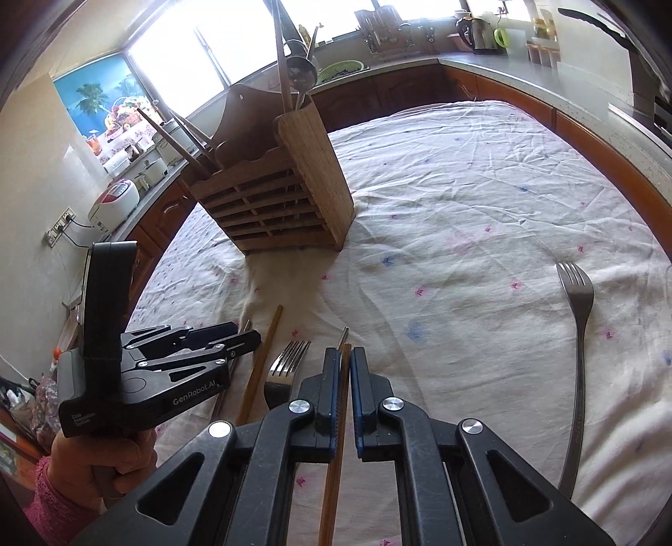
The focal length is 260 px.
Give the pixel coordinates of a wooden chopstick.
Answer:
(342, 403)

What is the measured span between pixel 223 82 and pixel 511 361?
96.67 inches

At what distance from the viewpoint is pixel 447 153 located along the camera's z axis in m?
0.294

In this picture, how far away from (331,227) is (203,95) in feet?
7.869

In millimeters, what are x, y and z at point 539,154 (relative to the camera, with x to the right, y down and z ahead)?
(261, -176, 230)

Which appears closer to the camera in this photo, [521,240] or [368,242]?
[521,240]

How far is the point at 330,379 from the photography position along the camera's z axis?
92mm

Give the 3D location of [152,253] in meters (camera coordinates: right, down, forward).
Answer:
(-0.867, -0.159, 0.952)

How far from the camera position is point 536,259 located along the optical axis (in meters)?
0.163

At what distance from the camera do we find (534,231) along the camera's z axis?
7.01 inches

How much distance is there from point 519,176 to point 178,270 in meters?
0.510

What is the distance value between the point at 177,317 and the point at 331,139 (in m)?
0.417

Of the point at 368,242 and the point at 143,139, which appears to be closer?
the point at 368,242

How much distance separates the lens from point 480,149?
0.910 feet

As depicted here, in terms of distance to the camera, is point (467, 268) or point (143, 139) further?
point (143, 139)

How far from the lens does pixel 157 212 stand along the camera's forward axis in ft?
3.214

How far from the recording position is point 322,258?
254mm

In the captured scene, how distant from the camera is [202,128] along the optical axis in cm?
168.1
